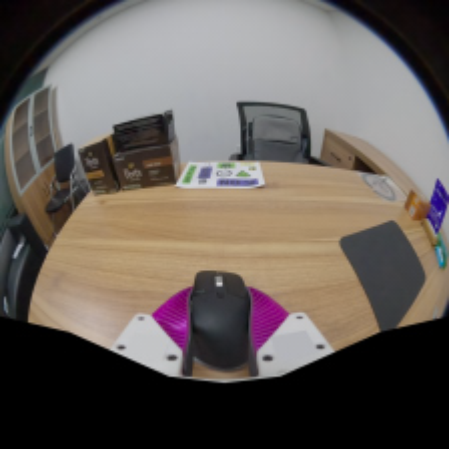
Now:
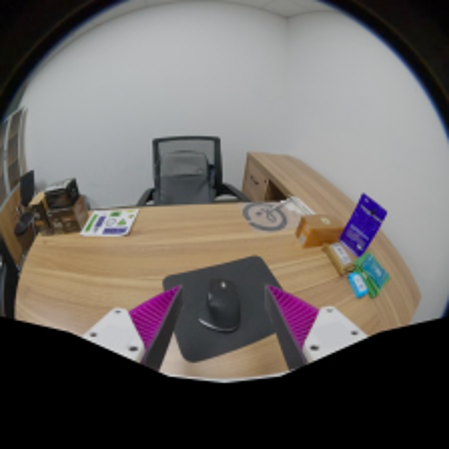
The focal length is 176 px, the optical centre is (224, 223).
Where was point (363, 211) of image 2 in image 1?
[438, 194]
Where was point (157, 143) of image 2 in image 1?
[241, 107]
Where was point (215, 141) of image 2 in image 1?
[301, 112]
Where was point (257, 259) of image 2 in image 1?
[395, 224]
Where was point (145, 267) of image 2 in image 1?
[310, 227]
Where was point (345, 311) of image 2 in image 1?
[438, 277]
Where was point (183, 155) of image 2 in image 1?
[276, 119]
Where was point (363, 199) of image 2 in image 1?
[438, 183]
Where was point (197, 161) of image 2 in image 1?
[291, 127]
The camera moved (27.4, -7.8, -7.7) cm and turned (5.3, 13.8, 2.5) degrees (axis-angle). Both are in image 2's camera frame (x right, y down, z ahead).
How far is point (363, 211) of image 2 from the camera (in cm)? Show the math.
Same point in image 1: (438, 194)
Lens distortion: too large to triangulate
Depth: about 44.9 cm
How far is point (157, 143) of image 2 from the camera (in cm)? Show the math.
Same point in image 1: (241, 107)
Lens distortion: too large to triangulate
Depth: about 92.0 cm
